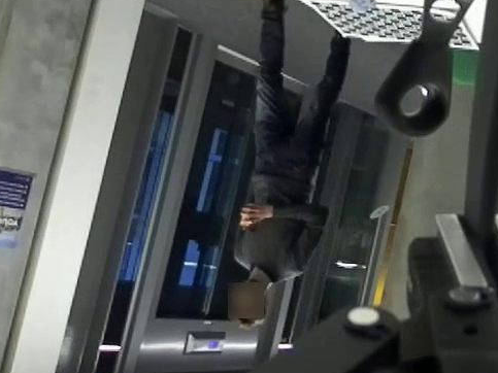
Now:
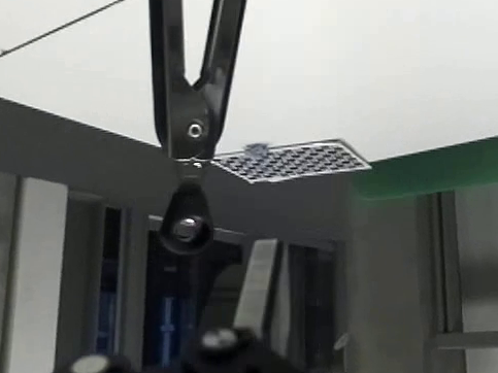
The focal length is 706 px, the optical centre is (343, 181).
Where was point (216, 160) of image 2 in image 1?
[313, 2]
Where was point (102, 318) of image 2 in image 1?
[155, 135]
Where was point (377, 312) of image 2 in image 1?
[435, 199]
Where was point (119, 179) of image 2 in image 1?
[196, 2]
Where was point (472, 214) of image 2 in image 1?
out of view
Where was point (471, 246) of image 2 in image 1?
out of view
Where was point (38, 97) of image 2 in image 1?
out of view
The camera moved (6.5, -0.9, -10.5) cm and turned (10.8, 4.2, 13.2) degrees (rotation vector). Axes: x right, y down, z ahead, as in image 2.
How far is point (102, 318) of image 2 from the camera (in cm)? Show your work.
Same point in image 1: (155, 135)
Lens distortion: small
Corrected for the turn = (155, 135) rotated by (-10.8, -4.2, -13.2) degrees = (106, 320)
Disparity in x = 106 − 102 = 4 px, too small to triangulate
Depth ≈ 509.7 cm
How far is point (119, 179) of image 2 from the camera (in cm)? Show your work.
Same point in image 1: (196, 2)
Lens distortion: small
Corrected for the turn = (196, 2) rotated by (-10.8, -4.2, -13.2) degrees = (124, 179)
Disparity in x = 124 − 119 = 5 px, too small to triangulate
Depth ≈ 443.5 cm
